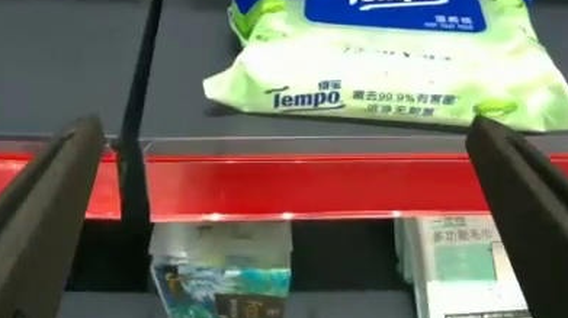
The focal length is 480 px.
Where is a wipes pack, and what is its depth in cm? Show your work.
Position in the image: (398, 44)
Opposite edges: (236, 32), (546, 53)
Size in pixels = √((546 − 236)² + (53 − 32)²) = 311 px
Real size ≈ 16.8 cm
Depth = focal length × real size ÷ size in pixels = 480 × 16.8 ÷ 311 = 25.9 cm
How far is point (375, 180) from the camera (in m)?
0.267
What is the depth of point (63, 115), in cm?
27.7
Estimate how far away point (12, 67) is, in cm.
30.5
